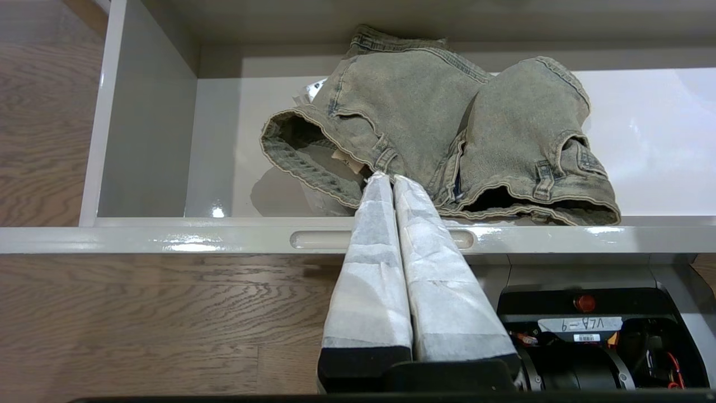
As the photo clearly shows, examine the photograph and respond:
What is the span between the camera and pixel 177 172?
0.45 m

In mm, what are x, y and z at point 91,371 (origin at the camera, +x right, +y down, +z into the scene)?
(-597, 367, 807)

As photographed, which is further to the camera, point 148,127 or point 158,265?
point 158,265

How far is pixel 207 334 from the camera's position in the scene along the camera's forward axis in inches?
32.02

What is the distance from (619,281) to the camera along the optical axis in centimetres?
57.7

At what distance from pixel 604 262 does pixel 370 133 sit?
0.47 m

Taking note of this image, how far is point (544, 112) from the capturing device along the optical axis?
13.93 inches

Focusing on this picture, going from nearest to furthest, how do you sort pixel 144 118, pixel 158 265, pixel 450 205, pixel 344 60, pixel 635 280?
pixel 450 205 < pixel 144 118 < pixel 344 60 < pixel 635 280 < pixel 158 265

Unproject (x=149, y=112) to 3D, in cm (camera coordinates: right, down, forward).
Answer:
(-22.7, -10.4, 39.3)

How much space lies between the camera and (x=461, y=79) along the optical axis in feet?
1.45

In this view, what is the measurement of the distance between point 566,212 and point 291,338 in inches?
26.45

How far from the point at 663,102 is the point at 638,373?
1.390 ft

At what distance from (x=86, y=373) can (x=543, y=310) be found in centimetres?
95.4

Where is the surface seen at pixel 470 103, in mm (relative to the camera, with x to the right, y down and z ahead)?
(136, -126, 441)

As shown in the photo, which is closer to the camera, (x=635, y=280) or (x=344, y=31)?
(x=344, y=31)

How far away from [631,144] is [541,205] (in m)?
0.30

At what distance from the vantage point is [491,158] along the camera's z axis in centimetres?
35.2

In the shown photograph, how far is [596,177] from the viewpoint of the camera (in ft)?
0.96

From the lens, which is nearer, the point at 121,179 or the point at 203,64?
the point at 121,179

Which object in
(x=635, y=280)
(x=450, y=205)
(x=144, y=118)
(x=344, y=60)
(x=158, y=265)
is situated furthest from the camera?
(x=158, y=265)

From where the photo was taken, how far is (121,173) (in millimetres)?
354

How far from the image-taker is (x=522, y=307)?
576 mm

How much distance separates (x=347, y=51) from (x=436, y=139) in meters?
0.17
